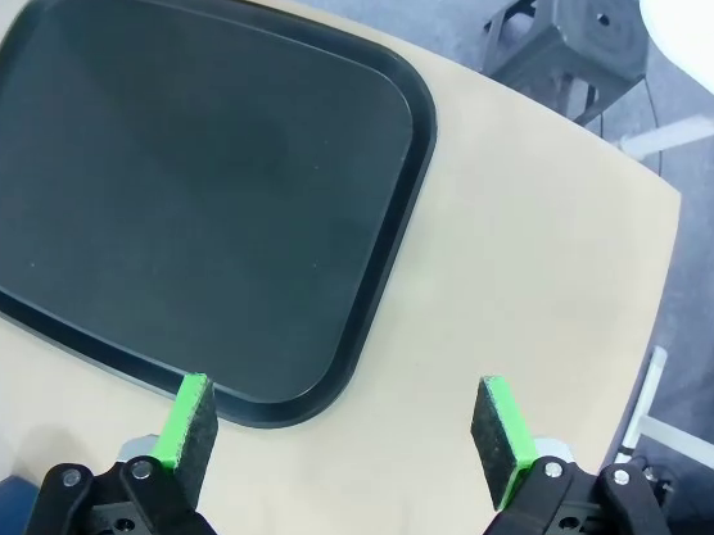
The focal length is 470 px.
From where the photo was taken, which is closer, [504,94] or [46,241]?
[46,241]

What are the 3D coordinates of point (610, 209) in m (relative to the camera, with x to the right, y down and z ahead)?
(0.208, -0.047, 0.341)

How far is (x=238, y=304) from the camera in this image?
0.30 m

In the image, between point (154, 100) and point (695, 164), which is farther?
point (695, 164)

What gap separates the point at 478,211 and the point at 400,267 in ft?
0.23

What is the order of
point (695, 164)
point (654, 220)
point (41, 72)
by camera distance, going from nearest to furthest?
1. point (41, 72)
2. point (654, 220)
3. point (695, 164)

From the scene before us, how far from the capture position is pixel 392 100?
311mm

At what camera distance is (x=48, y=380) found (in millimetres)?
284

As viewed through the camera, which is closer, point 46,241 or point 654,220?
point 46,241

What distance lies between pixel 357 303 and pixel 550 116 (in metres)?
0.21

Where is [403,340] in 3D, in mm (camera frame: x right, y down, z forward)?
(33, 51, 319)

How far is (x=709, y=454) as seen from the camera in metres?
0.96

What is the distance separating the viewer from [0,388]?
0.913ft

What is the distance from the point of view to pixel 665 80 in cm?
133.6

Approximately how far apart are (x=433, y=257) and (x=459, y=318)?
48mm

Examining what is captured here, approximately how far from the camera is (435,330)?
1.056 feet

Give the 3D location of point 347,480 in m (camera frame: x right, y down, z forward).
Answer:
(-0.007, 0.155, 0.314)

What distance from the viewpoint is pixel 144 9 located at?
286mm

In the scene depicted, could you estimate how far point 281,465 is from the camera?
30.8 centimetres

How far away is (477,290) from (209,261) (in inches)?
7.34

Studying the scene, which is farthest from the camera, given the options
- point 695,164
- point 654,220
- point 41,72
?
point 695,164

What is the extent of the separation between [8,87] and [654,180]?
1.790 ft

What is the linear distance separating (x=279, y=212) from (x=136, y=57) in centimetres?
16.0
